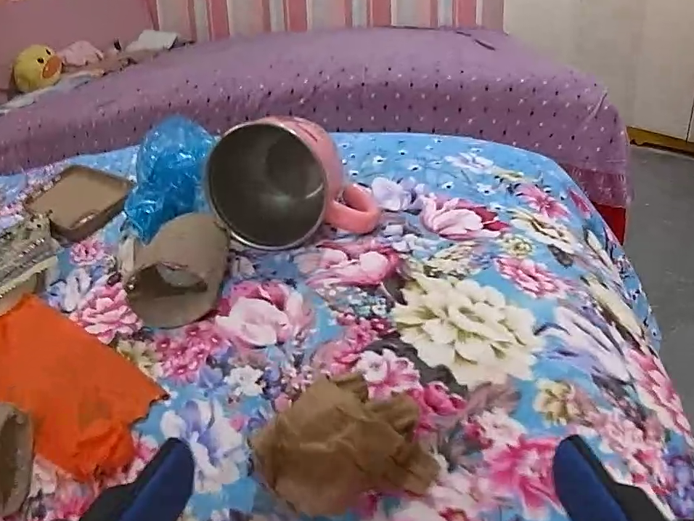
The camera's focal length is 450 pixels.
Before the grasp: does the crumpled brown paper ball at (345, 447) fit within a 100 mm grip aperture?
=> yes
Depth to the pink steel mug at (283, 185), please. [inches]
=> The distance from the camera to the pink steel mug at (283, 185) is 11.3 in.
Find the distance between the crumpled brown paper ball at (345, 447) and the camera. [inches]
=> Along the camera's viewing axis, the crumpled brown paper ball at (345, 447) is 4.8 in out.
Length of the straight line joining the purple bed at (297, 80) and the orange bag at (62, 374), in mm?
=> The 3D distance between the purple bed at (297, 80) and the orange bag at (62, 374) comes to 860 mm.
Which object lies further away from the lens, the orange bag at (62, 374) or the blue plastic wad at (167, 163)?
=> Ranking the orange bag at (62, 374) and the blue plastic wad at (167, 163) by depth, the farther comes out as the blue plastic wad.
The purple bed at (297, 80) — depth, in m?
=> The distance from the camera to the purple bed at (297, 80) is 0.861 m.
